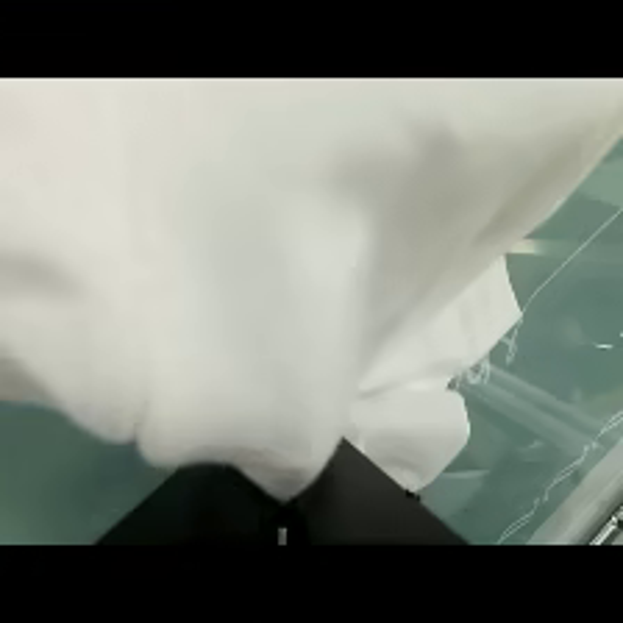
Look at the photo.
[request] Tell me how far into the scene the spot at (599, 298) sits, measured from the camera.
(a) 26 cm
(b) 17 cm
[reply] a
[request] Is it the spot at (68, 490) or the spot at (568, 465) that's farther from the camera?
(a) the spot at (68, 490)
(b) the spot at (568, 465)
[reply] b
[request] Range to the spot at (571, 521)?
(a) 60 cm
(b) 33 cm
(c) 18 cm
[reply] b
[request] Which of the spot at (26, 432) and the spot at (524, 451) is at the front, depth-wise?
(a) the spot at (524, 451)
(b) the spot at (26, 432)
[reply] b
